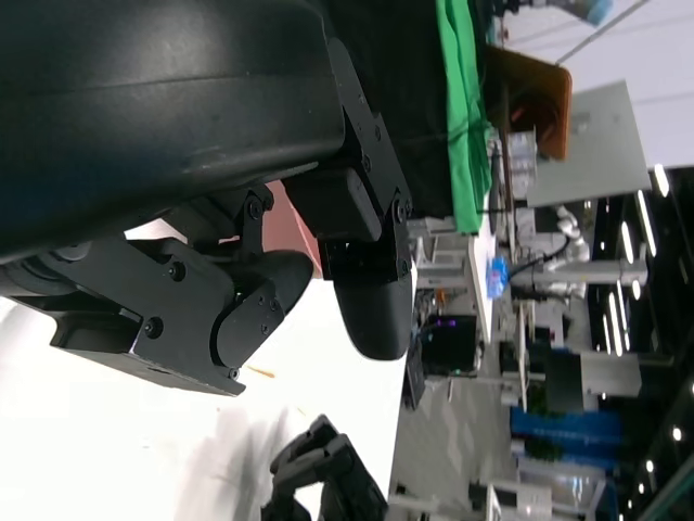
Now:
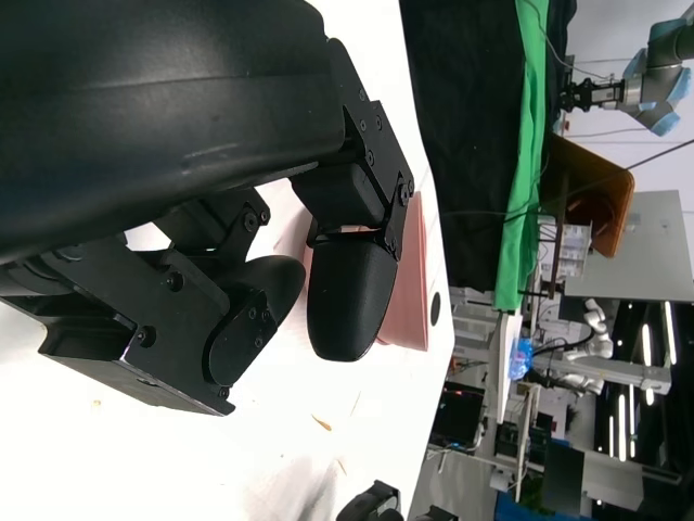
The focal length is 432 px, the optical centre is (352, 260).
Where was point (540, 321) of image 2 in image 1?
[520, 239]
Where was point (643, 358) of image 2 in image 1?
[626, 254]
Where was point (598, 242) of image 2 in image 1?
[548, 147]
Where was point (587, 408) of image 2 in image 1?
[580, 313]
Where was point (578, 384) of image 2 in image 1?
[563, 292]
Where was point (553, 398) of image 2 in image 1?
[548, 310]
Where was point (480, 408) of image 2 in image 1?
[475, 333]
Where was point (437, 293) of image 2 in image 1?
hidden
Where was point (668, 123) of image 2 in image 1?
[602, 10]
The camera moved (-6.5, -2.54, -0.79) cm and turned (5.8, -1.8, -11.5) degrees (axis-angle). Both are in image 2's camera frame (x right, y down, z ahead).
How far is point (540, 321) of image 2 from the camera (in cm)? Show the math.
Match in image 1: (520, 239)
Lens distortion: small
Corrected for the turn = (520, 239) rotated by (-5.8, 1.8, 11.5) degrees = (533, 318)
Shift in x = 533 - 540 = -7 px, too small to triangulate
Depth by eye: about 347.8 cm
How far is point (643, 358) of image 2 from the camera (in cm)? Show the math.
Match in image 1: (626, 254)
Lens distortion: small
Corrected for the turn = (626, 254) rotated by (-5.8, 1.8, 11.5) degrees = (639, 356)
Shift in x = 639 - 643 = -4 px, too small to triangulate
Depth by eye: about 470.9 cm
